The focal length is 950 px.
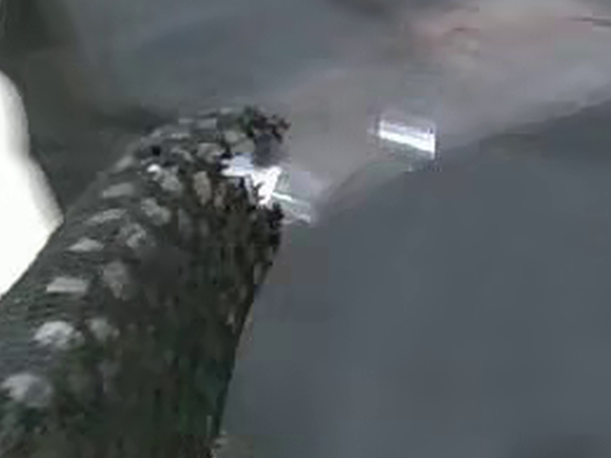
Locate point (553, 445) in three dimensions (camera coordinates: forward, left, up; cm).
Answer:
(21.3, -5.5, -4.8)

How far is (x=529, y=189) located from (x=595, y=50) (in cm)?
6.1

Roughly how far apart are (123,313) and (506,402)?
16.4cm

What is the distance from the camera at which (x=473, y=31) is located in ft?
0.997

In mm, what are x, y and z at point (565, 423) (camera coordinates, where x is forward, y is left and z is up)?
(215, -58, -44)

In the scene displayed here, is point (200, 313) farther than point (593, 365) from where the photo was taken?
No

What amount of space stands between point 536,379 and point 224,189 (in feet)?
0.497

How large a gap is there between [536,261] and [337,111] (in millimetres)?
83

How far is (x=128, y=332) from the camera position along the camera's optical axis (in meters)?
0.073

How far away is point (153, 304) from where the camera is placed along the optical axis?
7.7 cm

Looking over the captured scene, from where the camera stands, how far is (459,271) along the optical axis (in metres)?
0.247

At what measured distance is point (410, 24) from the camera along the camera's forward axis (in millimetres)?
312

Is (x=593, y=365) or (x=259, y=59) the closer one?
(x=593, y=365)

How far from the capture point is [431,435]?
22.2cm

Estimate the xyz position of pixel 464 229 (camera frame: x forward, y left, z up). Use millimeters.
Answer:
(255, -42, 0)

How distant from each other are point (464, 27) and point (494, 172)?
66mm

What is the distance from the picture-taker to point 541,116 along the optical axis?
0.275 meters

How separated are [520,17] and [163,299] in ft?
0.827

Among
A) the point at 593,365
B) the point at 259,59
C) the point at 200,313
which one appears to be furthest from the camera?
the point at 259,59

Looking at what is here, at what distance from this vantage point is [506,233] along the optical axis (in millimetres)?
251

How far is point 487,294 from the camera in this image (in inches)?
9.48

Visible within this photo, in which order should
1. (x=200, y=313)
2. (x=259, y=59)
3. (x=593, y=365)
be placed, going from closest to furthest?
(x=200, y=313), (x=593, y=365), (x=259, y=59)
